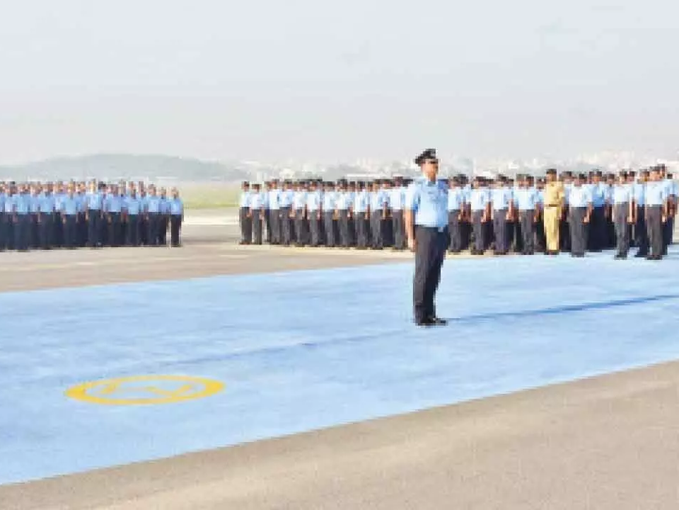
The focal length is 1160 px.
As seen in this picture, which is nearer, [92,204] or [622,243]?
[622,243]

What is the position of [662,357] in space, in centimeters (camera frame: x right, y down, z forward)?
(266, 84, 961)

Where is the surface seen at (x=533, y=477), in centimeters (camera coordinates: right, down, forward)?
(94, 107, 562)

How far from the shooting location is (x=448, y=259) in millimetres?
22795

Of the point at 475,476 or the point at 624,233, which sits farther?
the point at 624,233

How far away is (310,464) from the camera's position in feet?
19.6

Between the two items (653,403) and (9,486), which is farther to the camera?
(653,403)

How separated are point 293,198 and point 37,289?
13.9m

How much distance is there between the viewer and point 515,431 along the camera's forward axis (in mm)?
6697

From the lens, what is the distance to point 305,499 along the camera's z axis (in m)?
5.25

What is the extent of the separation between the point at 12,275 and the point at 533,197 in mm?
10326

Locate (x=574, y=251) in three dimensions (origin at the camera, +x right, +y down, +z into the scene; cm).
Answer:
(450, -6, 2229)

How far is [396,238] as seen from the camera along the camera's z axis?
26.8m

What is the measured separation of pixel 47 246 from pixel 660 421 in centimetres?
2572

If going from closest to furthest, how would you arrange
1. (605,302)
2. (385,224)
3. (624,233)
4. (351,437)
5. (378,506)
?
(378,506), (351,437), (605,302), (624,233), (385,224)

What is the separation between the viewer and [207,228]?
4544 centimetres

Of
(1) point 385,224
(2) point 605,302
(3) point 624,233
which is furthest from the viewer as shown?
(1) point 385,224

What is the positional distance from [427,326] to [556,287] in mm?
4745

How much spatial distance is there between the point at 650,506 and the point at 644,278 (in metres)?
12.7

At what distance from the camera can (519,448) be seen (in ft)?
20.5

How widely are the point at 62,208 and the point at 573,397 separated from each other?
24971mm

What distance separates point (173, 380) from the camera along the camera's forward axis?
8.77m

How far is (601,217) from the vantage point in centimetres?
2468
